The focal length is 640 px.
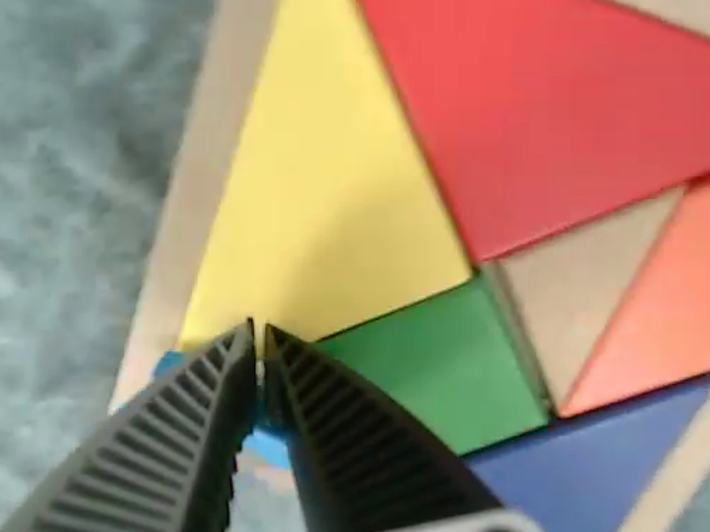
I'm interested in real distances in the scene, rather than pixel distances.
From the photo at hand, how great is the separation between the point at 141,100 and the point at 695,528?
0.486 ft

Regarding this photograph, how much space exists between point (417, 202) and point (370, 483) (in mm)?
49

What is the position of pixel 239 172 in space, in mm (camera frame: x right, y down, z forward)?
(-20, -17, 112)

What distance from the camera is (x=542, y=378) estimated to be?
0.129 m

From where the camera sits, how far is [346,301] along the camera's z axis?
0.121 metres

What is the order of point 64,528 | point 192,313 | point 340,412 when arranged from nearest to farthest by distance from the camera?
point 64,528 < point 340,412 < point 192,313

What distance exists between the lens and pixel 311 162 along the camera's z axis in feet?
0.365

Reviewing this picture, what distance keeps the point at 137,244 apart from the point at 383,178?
0.051 meters

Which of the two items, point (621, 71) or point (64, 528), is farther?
point (621, 71)

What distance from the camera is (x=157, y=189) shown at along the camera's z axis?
0.398ft

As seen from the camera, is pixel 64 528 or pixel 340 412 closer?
pixel 64 528

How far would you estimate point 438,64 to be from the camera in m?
0.105

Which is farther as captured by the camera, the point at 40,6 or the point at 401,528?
the point at 40,6

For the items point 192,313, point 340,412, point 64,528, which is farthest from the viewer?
point 192,313

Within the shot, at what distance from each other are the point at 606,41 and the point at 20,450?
146 millimetres

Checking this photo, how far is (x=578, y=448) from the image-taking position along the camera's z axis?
0.431 feet

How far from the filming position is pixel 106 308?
0.130 m

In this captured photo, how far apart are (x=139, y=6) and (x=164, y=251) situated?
0.044 metres

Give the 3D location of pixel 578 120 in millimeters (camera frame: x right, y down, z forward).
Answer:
(37, -24, 109)

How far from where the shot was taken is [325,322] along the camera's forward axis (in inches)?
4.85

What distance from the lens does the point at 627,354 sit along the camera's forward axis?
12.5 centimetres

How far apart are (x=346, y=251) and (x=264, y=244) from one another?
0.015 meters

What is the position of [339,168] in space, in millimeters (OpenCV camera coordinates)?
(-3, -17, 112)
